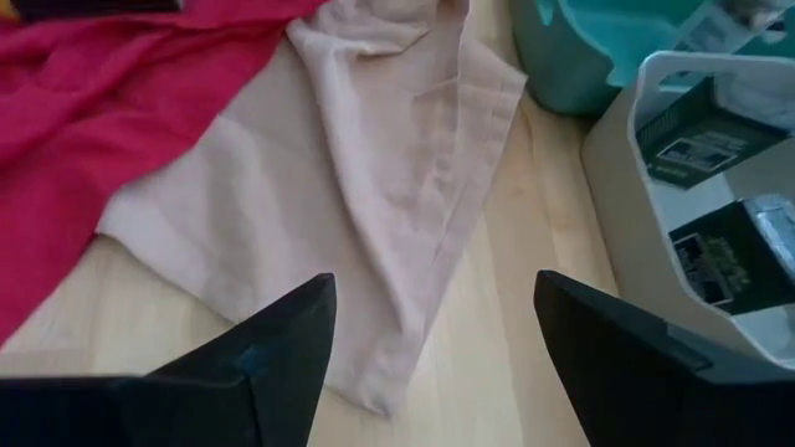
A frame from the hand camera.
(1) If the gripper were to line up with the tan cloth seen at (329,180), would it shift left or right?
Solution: Left
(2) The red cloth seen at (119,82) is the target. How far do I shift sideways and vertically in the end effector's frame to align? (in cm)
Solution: 19.4 centimetres left, 5.0 centimetres up
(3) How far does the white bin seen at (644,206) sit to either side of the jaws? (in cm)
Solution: 13.9 centimetres right
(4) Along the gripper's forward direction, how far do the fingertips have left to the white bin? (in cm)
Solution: 14.0 centimetres
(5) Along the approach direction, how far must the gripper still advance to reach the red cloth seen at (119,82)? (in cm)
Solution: 18.3 centimetres
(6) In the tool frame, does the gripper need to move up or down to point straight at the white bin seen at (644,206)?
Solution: Down
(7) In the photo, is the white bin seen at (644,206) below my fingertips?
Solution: No
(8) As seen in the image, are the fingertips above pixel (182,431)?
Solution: Yes
